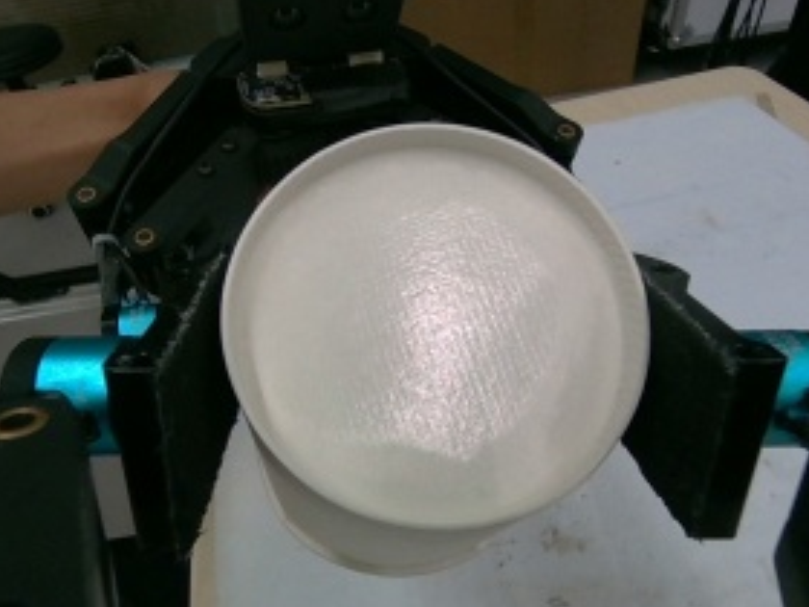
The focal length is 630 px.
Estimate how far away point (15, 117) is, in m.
0.300
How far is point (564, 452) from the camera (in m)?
0.087
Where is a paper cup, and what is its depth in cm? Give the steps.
Position in the image: (437, 310)
Edges: (364, 133), (506, 524)
Apparent size = sqrt((506 - 364)^2 + (524 - 133)^2) = 416 px
Physical size ≈ 6.1 cm
Distance from the camera = focal length * physical size / apparent size = 630 * 6.1 / 416 = 9.2 cm
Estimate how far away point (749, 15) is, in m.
1.891
